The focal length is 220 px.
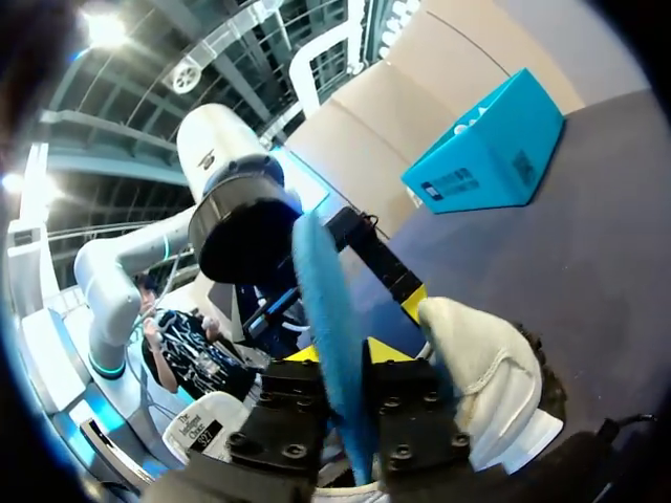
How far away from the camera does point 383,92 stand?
169.0cm

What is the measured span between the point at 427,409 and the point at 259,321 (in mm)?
144

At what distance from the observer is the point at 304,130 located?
1.79 m

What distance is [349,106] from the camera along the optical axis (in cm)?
173.1

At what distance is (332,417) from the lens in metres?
0.07

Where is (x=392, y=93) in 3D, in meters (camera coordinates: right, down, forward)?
(0.410, -1.598, 1.690)

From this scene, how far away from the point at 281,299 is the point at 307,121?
82.77 inches

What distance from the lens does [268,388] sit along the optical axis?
7.3 centimetres

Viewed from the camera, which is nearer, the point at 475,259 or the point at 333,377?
the point at 333,377

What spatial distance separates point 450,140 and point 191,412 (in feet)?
1.44

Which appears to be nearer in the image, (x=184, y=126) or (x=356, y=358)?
(x=356, y=358)

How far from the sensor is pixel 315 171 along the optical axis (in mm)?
1871

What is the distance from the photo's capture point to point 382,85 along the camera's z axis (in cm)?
167.2

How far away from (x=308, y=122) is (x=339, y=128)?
0.985 feet

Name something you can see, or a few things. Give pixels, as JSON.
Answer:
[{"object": "insole", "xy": [330, 315]}]

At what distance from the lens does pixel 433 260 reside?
1.314 feet

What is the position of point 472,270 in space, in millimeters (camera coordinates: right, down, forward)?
(169, 18, 273)

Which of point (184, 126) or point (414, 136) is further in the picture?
point (414, 136)
